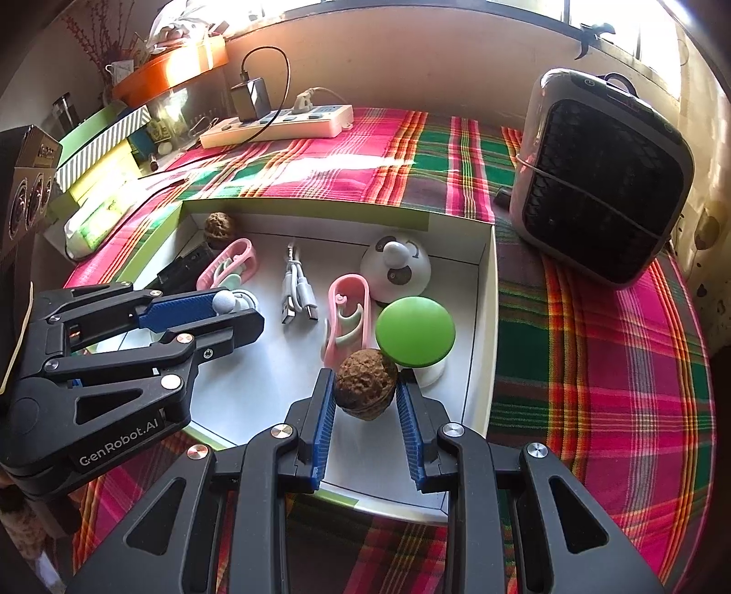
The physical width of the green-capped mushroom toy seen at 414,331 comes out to 0.034 meters.
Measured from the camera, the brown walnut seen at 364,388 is 0.103 meters away.
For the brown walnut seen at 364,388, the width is 0.025 meters.
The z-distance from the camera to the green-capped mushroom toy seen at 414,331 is 0.113 meters.
